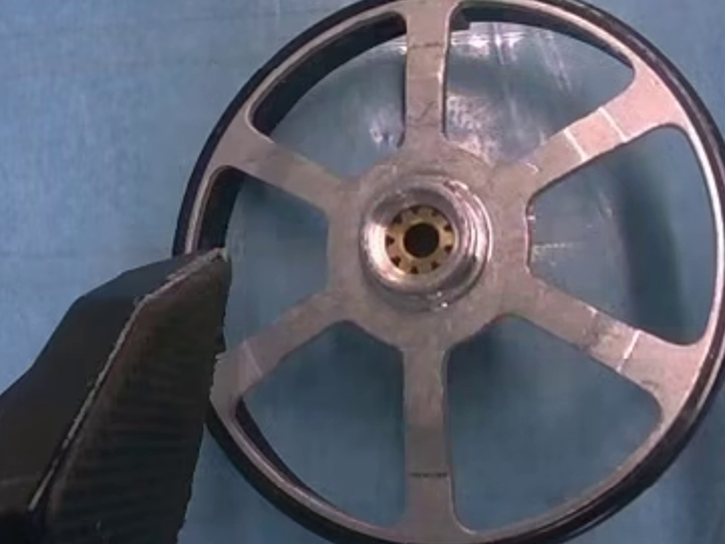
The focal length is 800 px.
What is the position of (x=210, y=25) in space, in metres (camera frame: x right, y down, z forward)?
(-0.028, -0.046, 0.147)

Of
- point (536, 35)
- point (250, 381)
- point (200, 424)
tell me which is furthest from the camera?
point (536, 35)

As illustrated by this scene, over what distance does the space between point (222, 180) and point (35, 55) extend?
0.05m

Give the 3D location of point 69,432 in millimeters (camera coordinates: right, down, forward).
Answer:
(-23, 13, 67)

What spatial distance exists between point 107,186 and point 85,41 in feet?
0.09

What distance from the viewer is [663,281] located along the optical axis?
0.440 ft

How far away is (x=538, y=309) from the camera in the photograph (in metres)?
0.10

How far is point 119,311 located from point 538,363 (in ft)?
0.24

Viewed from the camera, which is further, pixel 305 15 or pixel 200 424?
pixel 305 15

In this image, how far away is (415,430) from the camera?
0.11 metres

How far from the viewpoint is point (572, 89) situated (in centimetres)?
13.8

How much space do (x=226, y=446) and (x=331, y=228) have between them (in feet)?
0.11

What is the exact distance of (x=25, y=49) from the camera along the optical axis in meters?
0.15

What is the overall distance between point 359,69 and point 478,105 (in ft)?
0.07

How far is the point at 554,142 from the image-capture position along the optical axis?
10.5cm

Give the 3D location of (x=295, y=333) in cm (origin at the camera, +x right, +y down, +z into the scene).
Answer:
(-0.9, 0.8, 11.5)

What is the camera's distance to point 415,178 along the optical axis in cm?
10.5

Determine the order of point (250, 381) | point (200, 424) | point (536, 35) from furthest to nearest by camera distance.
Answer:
point (536, 35), point (250, 381), point (200, 424)

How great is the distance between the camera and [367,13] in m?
0.12

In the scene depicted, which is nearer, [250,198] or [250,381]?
[250,381]

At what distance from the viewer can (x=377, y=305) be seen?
10.8 cm

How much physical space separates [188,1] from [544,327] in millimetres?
91
